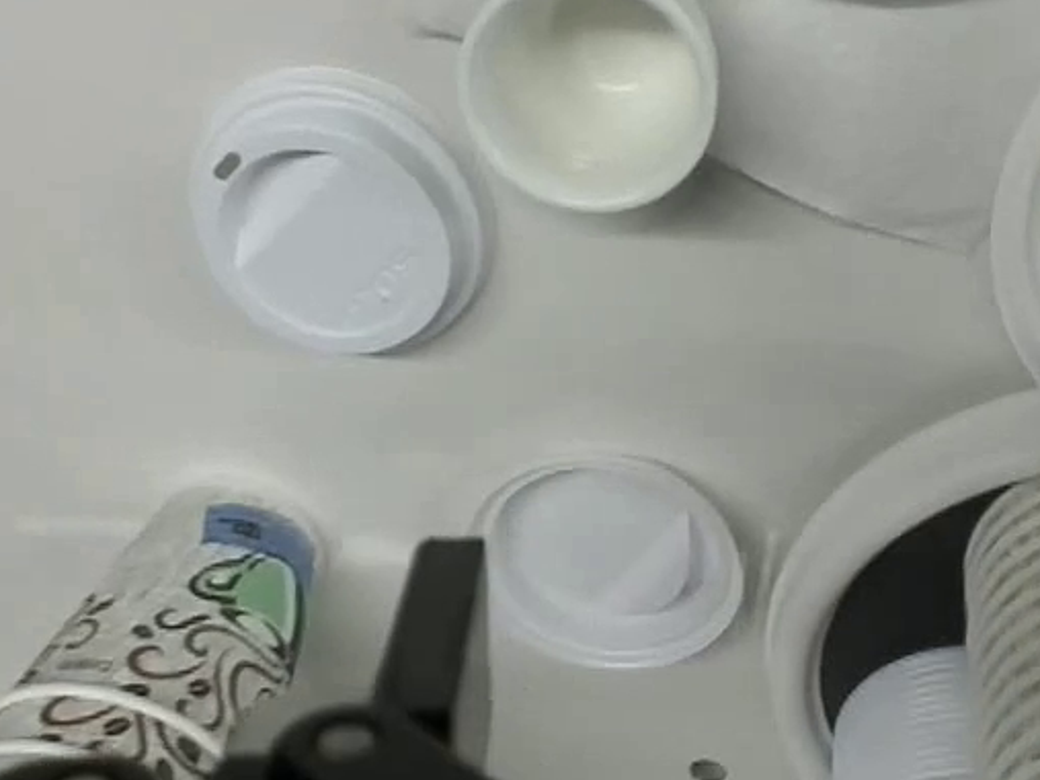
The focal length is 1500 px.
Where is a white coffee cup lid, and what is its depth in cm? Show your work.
Position in the image: (335, 206)
Edges: (287, 69), (381, 352)
Size in the image = √((381 - 287)² + (352 - 69)²) = 298 px
Actual size ≈ 9.0 cm
Depth = focal length × actual size / size in the image = 1500 × 9.0 / 298 = 45.3 cm
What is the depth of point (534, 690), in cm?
55.9
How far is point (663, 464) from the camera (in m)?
0.486
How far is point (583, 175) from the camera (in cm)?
37.9
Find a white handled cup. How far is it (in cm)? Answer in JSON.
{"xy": [591, 42], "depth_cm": 39.1}
